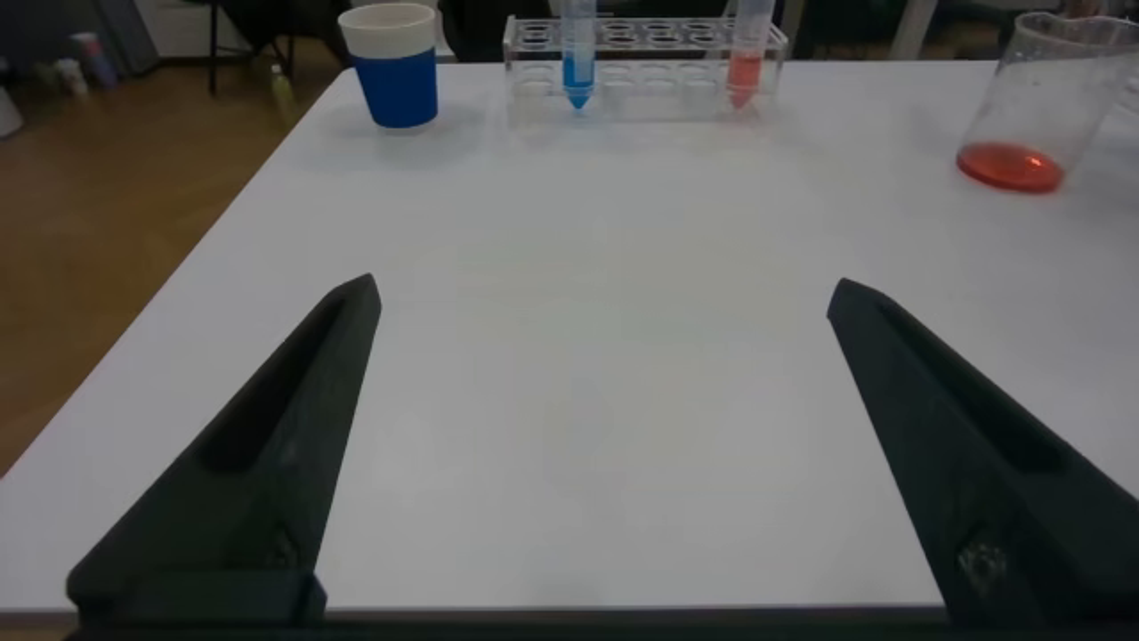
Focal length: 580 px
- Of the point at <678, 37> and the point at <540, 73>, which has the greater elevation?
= point at <678, 37>
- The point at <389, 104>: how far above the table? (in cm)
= 2.7
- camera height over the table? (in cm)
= 22.5
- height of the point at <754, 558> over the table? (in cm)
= 0.0
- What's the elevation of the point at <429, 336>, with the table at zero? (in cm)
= 0.0
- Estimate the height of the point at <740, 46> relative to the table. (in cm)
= 6.1
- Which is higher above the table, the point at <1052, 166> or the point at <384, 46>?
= point at <384, 46>
